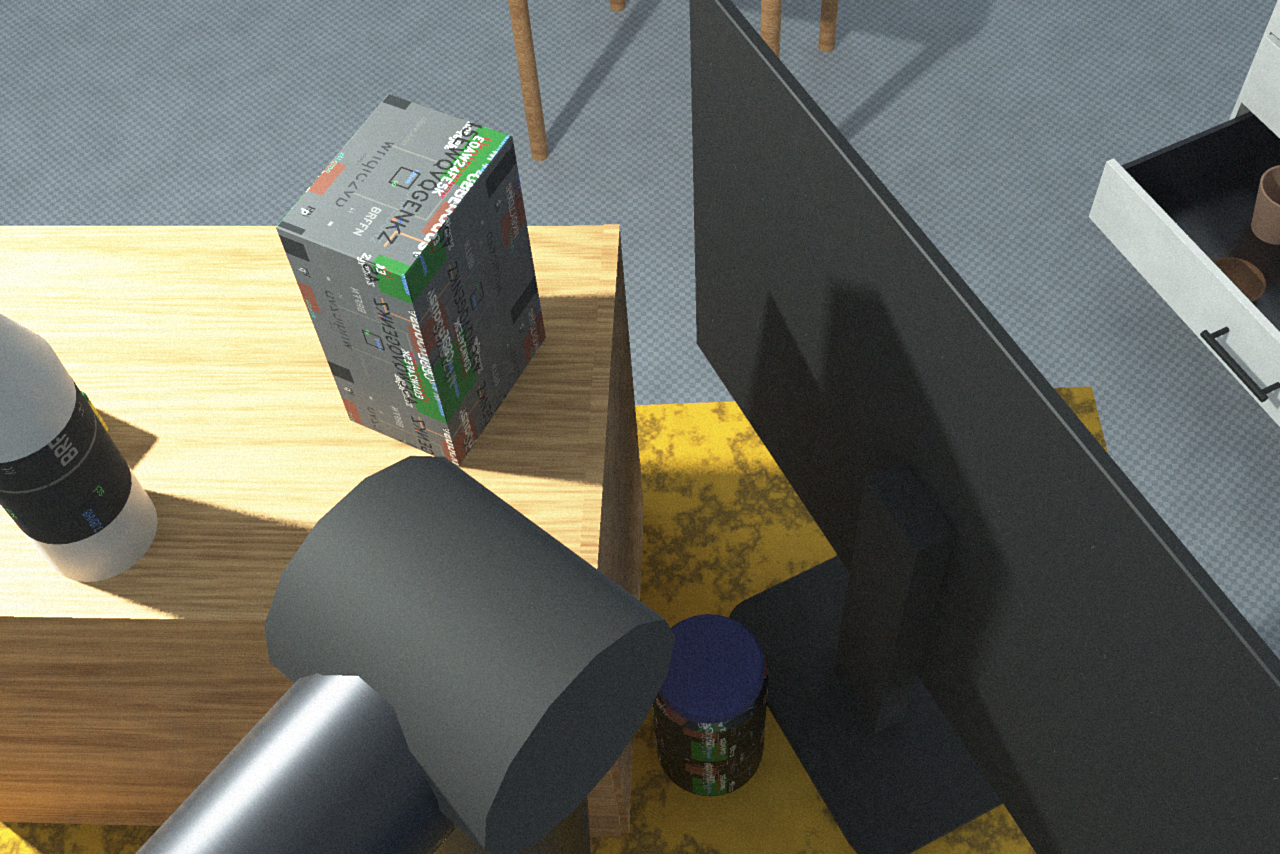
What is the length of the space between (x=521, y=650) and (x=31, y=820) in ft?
2.360

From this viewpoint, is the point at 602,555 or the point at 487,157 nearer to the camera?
the point at 487,157

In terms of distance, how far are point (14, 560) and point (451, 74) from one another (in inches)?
71.58

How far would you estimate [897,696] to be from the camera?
969 mm

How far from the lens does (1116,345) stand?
6.717 feet

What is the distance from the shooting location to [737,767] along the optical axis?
0.960 meters

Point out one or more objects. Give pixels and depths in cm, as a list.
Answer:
- jar (712, 706): 88.4 cm
- box (419, 275): 64.2 cm

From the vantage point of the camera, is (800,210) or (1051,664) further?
(800,210)

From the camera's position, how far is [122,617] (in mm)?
722

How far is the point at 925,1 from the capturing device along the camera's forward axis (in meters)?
2.479

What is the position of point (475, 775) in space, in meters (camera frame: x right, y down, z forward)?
(-0.052, 0.109, 0.443)

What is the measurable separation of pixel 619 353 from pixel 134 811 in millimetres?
475

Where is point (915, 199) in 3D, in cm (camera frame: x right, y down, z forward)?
(43.3, -35.8, 222.2)

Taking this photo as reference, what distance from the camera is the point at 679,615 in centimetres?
108.0

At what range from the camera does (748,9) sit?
8.165ft

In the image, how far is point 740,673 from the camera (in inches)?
35.25

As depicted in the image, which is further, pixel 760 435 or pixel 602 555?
pixel 760 435

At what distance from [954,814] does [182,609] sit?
21.46 inches
